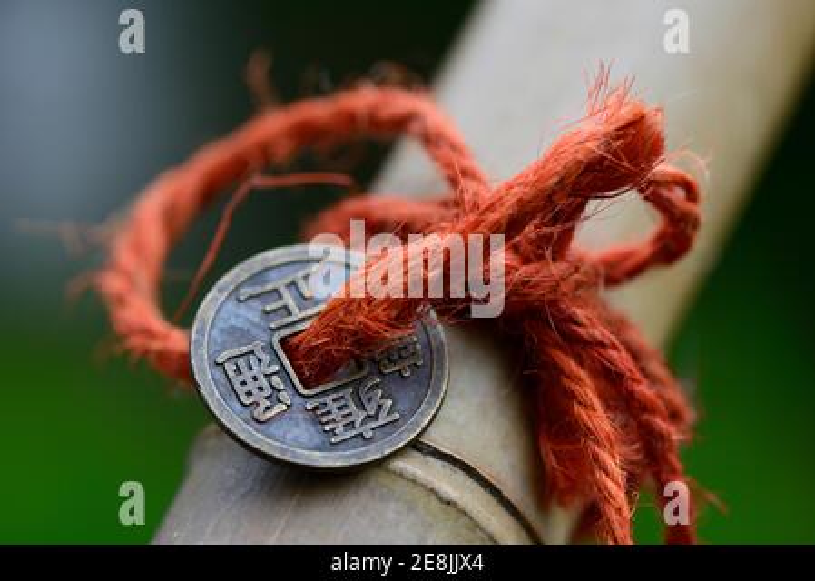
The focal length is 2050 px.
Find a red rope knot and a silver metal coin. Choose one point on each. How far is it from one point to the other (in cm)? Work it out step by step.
Red rope knot: pixel (540, 251), depth ≈ 19.1 cm
Silver metal coin: pixel (273, 382), depth ≈ 18.6 cm
Offset in the image plane ≈ 2.7 cm
Depth offset = 19.1 - 18.6 = 0.5 cm
Distance = sqrt(offset in the image plane^2 + depth offset^2) = sqrt(2.7^2 + 0.5^2) = 2.7 cm
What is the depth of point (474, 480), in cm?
18.7
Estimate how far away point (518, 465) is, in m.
0.192
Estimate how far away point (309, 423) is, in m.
0.184
